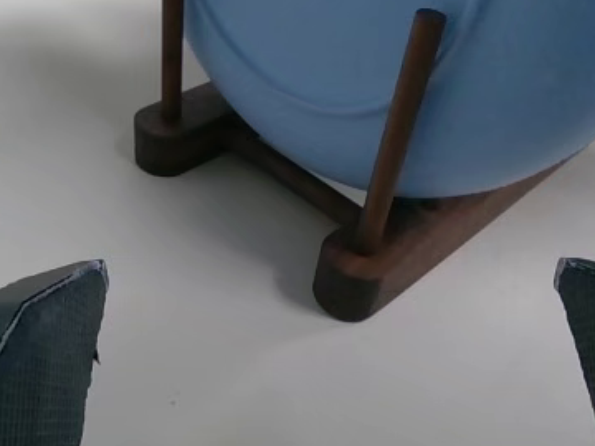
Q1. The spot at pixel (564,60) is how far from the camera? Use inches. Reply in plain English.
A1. The camera is separated from the spot at pixel (564,60) by 5.9 in.

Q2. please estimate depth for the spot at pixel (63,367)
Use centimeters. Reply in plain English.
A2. Measured from the camera, the spot at pixel (63,367) is 8.2 cm away.

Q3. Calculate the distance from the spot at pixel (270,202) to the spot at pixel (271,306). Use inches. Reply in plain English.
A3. The Euclidean distance from the spot at pixel (270,202) to the spot at pixel (271,306) measures 2.1 in.

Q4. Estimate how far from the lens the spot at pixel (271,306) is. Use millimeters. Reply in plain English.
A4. Looking through the camera, the spot at pixel (271,306) is about 205 mm away.

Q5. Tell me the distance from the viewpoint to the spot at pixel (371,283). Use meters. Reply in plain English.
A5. In this image, the depth of the spot at pixel (371,283) is roughly 0.197 m.

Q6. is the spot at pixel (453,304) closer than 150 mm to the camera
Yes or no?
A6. No.

